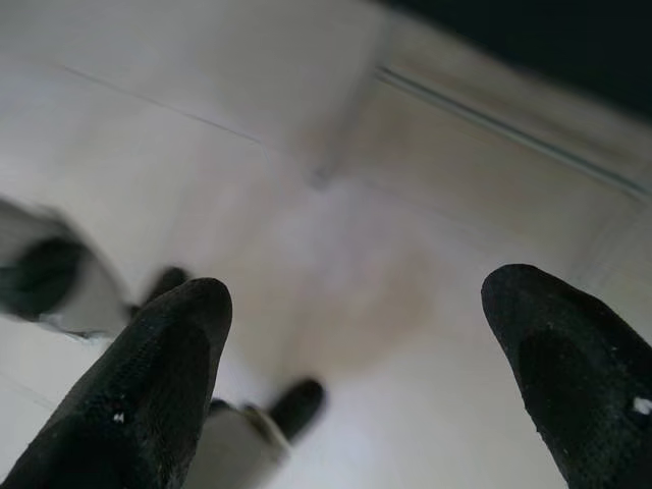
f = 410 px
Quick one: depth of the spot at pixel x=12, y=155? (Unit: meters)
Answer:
0.875 meters or so.
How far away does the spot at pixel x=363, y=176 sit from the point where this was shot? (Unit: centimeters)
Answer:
The spot at pixel x=363, y=176 sits about 77.5 centimeters away.
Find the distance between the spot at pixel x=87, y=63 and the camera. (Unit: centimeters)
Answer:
Around 91.1 centimeters.
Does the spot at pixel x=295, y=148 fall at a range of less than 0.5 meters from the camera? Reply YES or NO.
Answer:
NO
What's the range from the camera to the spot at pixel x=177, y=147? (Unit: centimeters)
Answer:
I'd say 84.1 centimeters.
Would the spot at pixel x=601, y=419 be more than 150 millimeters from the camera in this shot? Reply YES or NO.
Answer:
NO
